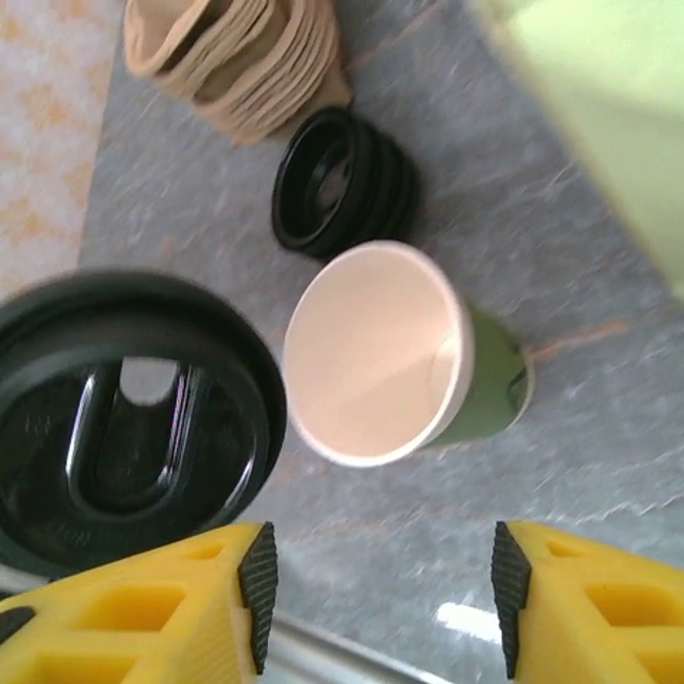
**tool tip to the round black lid near [120, 413], distance please
A rough figure will do. Reply in plain English.**
About 84 millimeters straight-line.

